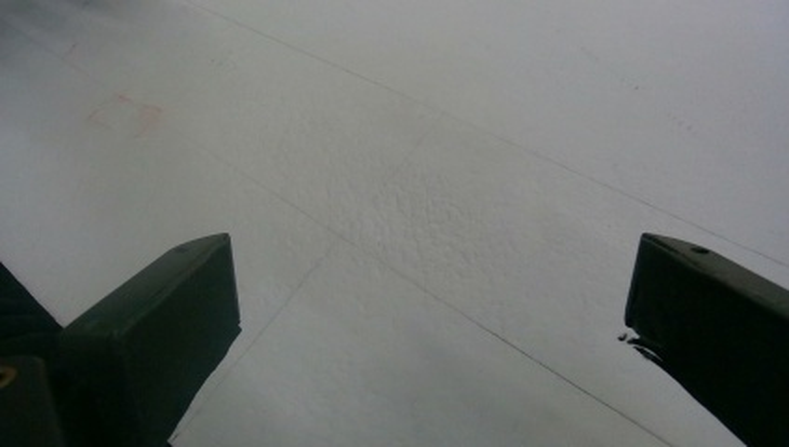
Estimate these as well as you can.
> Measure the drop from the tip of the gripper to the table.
71 mm
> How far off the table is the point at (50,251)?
0 mm
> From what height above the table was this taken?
174 mm
